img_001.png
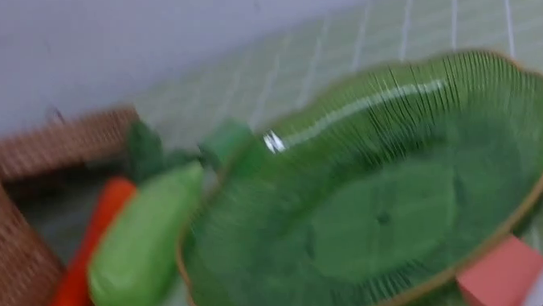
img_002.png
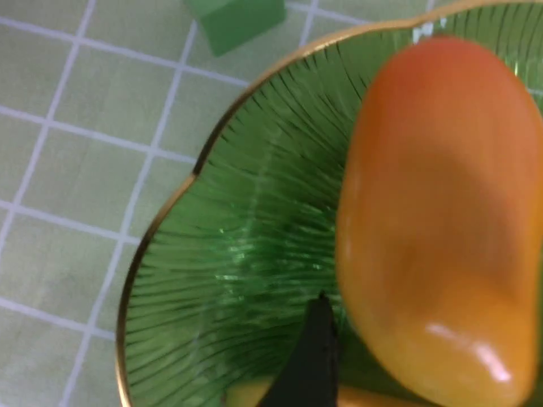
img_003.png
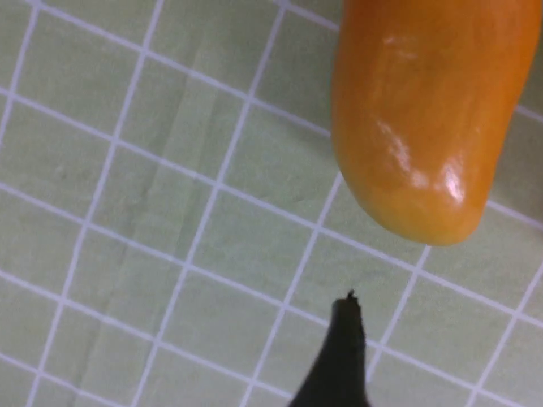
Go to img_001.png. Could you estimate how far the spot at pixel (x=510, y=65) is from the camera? Roughly 449 mm from the viewpoint.
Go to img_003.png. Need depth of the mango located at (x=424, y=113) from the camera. Around 162 mm.
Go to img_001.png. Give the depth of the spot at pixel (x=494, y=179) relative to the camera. About 427 mm.
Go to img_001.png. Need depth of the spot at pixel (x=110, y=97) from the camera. I'd estimate 926 mm.
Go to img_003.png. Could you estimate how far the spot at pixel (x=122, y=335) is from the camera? The depth is 246 mm.
